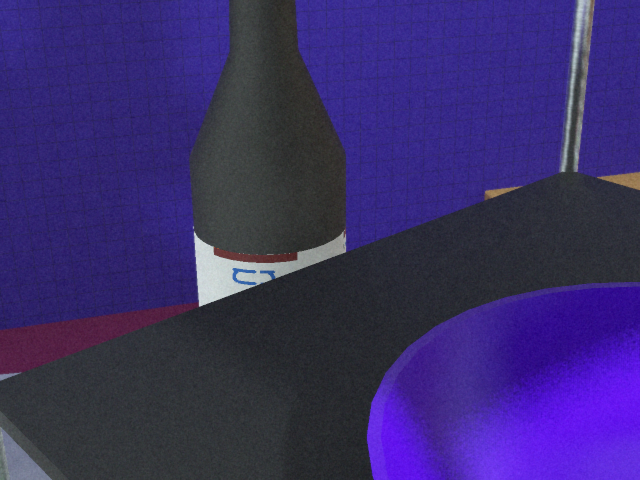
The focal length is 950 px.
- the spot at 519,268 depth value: 1.1 feet.
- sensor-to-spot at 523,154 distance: 9.6 feet.
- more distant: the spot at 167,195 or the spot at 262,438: The spot at 167,195.
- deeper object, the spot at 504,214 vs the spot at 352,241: The spot at 352,241.
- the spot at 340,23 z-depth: 8.5 feet.
